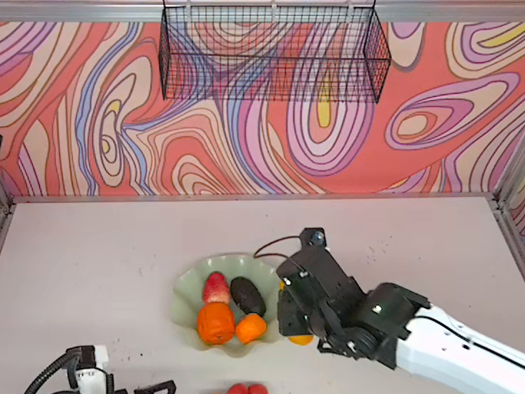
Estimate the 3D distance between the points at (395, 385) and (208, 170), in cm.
62.4
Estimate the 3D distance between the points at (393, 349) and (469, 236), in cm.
73.9
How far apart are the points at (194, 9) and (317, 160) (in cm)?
45.0
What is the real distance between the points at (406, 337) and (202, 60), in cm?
71.5
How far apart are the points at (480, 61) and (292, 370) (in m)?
0.704
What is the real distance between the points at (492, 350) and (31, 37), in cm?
92.9
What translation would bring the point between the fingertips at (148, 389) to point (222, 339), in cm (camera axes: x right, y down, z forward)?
10.6, -4.1, 19.0
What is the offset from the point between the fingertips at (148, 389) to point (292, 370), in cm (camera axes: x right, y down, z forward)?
23.5, 1.7, 19.8
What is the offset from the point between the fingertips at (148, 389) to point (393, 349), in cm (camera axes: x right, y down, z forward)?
29.0, -10.2, -22.5
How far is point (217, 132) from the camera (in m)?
1.154
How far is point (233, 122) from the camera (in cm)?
113.3
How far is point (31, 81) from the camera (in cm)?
104.5
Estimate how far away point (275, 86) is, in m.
1.080
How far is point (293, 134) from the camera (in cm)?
115.8
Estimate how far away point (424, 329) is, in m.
0.518
